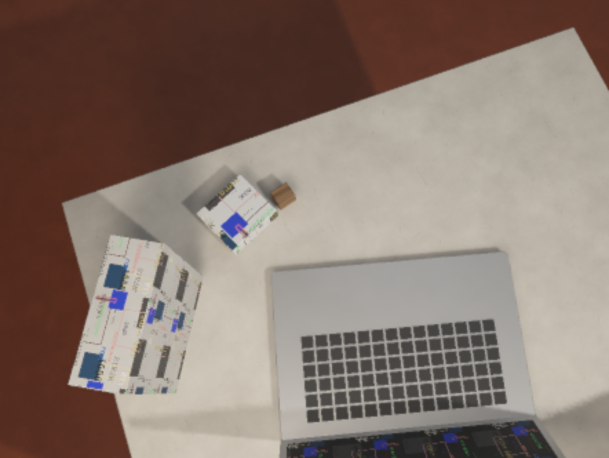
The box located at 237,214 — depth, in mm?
804
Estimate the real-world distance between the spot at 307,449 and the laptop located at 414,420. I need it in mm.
142
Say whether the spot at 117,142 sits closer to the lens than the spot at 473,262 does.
No
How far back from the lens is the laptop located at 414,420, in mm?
733
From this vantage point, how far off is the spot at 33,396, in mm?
1546
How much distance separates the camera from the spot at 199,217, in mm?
821
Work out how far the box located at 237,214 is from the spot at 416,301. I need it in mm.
275
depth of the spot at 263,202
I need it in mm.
807
